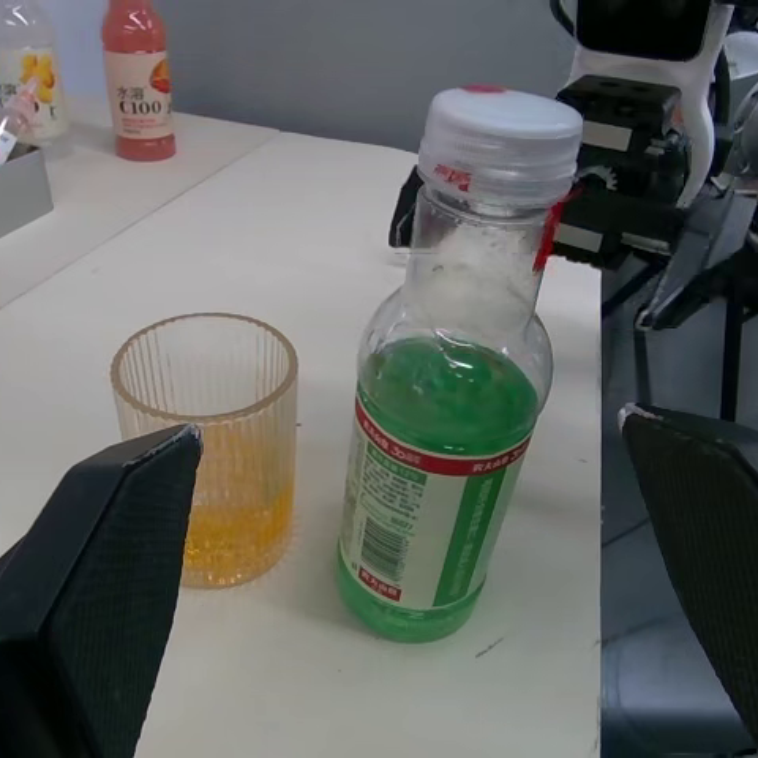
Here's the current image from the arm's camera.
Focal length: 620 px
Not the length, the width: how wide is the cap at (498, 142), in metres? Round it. Best guess: 0.04m.
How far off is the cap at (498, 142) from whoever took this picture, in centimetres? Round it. 15cm.
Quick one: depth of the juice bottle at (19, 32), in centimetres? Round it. The depth is 57cm.
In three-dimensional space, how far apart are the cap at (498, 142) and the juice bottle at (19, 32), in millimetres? Close to 603mm.
